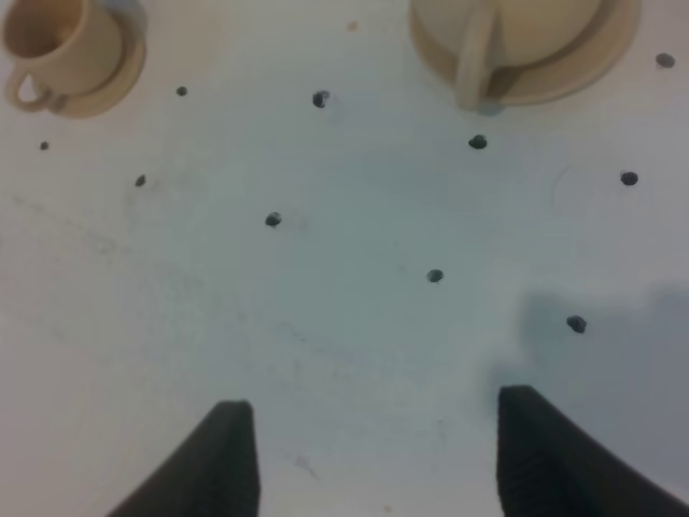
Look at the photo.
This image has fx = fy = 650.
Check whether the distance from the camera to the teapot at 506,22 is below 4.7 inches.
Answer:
no
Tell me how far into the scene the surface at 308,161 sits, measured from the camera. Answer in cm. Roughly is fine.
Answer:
34 centimeters
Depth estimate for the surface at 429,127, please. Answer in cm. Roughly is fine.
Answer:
33 centimeters
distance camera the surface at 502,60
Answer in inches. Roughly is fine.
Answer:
12 inches
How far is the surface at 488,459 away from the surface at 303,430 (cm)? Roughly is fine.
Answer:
8 centimeters
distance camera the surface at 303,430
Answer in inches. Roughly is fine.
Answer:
12 inches
